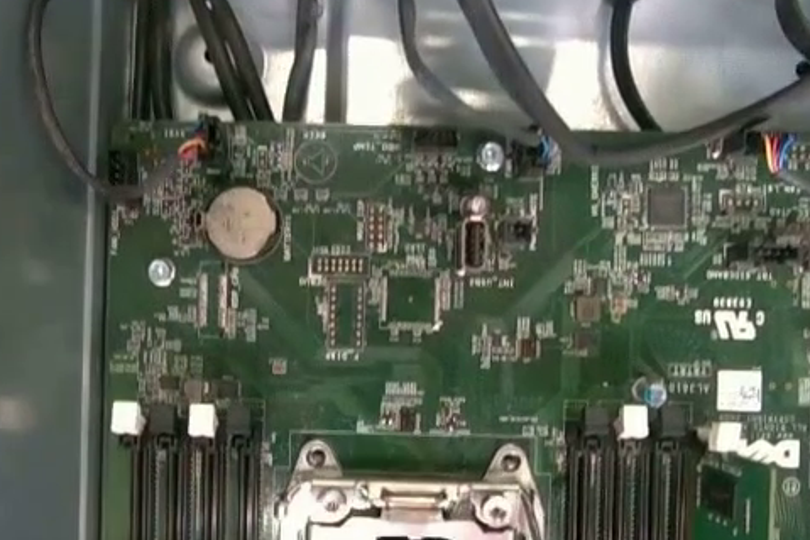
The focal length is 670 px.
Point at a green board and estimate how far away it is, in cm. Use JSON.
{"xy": [550, 285], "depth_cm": 19.4}
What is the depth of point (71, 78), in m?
0.176
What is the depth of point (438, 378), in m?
0.194
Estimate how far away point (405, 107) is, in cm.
20.8
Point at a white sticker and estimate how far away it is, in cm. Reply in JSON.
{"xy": [739, 388], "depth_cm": 19.3}
